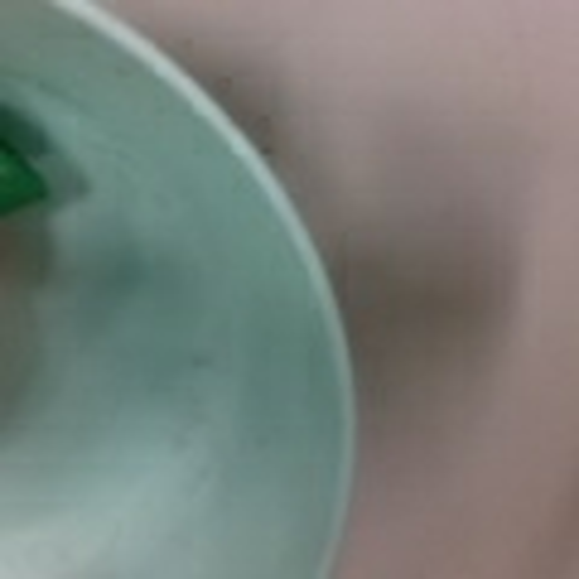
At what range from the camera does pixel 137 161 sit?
0.127 m

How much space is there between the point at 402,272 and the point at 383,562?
60mm

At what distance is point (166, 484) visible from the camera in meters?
0.143

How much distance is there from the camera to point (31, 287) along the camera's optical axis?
0.479ft

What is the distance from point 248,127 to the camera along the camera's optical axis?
0.459 ft

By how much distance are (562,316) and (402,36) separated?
62 mm

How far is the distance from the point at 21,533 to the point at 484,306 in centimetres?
10.2

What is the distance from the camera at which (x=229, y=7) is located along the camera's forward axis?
0.442 feet

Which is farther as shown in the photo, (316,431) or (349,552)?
(349,552)

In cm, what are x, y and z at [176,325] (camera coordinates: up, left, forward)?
(-0.2, 2.6, 14.4)

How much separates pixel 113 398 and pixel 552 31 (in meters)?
0.110

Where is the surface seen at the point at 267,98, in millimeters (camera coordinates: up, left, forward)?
(41, 8, 138)

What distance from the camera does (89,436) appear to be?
0.150 m

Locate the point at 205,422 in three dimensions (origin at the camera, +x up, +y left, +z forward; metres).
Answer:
(-0.021, 0.020, 0.141)

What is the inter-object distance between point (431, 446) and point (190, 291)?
0.192 feet

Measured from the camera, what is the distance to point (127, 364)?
0.148 metres

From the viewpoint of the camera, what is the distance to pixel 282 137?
0.140 m

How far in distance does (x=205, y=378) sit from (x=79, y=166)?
4.5cm

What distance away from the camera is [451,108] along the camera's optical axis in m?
0.139
